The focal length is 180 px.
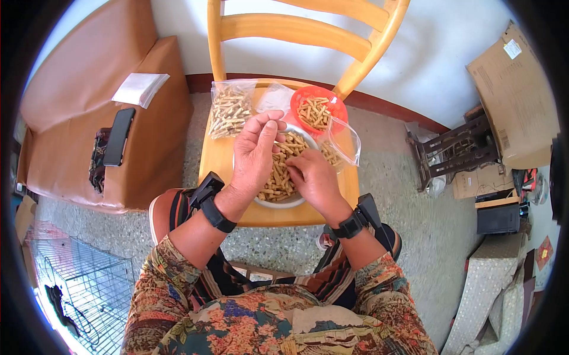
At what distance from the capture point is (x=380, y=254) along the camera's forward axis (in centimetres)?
30.1

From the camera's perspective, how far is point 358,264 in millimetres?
307

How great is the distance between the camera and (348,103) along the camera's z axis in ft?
3.45

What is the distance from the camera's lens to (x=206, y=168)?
0.41 m

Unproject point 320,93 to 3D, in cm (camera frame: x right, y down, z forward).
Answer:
(9.7, -25.5, 49.5)

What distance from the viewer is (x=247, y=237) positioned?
0.79 metres

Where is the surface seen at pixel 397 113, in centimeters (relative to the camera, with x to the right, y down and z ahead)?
(76.0, -45.4, 103.6)

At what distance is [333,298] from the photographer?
360 mm

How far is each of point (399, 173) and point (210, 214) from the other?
118.0 cm

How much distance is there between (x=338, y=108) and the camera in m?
0.49

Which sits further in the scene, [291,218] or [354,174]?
[354,174]

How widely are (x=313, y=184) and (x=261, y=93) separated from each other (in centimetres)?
32.7

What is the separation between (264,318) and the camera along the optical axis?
21.8 centimetres

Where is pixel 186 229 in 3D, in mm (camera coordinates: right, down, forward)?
(-158, 78, 244)

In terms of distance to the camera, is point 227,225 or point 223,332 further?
point 227,225

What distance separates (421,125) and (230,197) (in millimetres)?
1536

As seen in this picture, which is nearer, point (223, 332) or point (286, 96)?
point (223, 332)

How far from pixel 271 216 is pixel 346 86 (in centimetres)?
43.5

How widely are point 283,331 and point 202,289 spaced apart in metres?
0.20

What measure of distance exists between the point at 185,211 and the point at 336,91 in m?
0.55

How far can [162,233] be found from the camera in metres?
0.27

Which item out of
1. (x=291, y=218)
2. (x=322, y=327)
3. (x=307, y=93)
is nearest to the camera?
(x=322, y=327)

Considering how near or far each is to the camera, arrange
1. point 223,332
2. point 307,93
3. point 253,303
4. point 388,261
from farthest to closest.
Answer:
point 307,93, point 388,261, point 253,303, point 223,332
